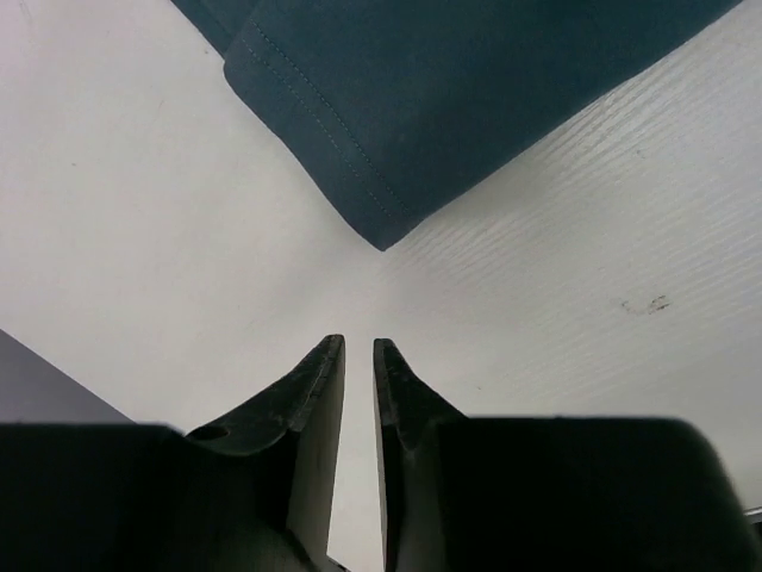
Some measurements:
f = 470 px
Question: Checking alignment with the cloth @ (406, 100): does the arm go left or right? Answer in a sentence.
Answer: With the gripper as reference, the cloth @ (406, 100) sits to the right.

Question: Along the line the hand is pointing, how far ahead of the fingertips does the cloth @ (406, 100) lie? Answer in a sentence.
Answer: The forward distance from the fingertips along the approach axis to the cloth @ (406, 100) is 2.6 inches.

